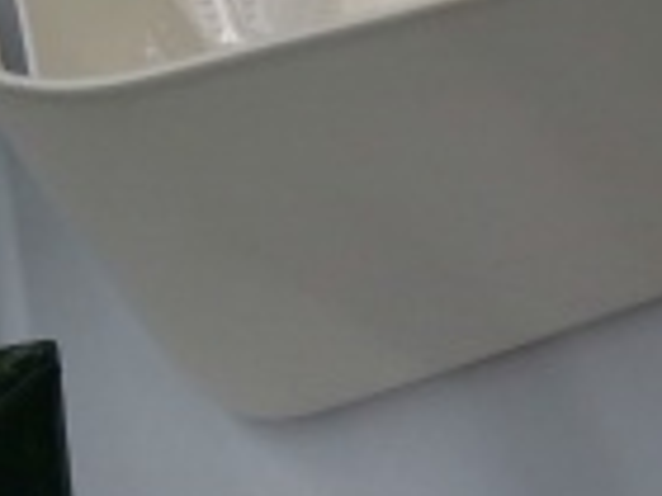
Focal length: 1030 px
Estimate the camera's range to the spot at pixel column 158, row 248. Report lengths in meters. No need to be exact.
0.21 meters from the camera.
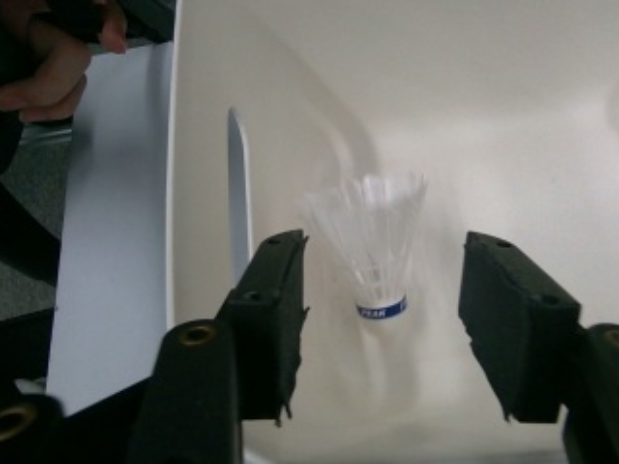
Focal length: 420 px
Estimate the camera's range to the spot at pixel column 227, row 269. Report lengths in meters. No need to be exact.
0.14 meters from the camera.
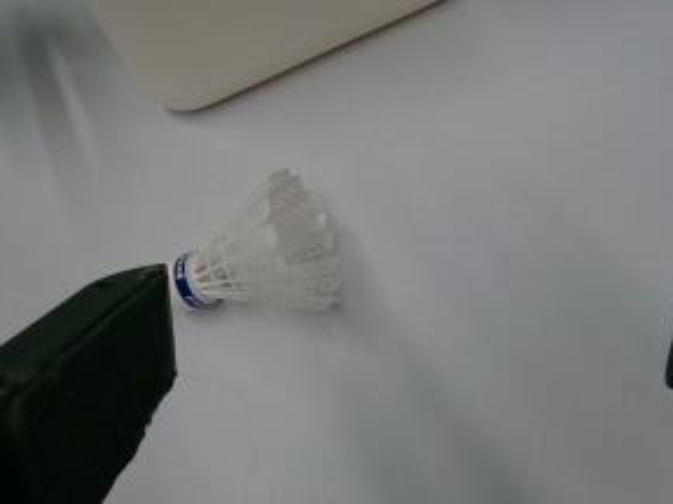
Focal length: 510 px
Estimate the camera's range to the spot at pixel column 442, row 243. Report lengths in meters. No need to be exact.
0.24 meters from the camera.
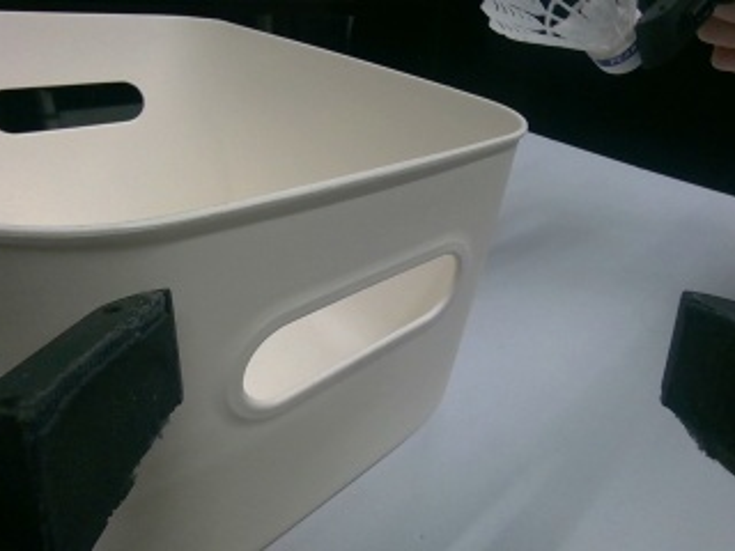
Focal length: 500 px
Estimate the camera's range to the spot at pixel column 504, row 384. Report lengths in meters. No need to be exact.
0.28 meters from the camera.
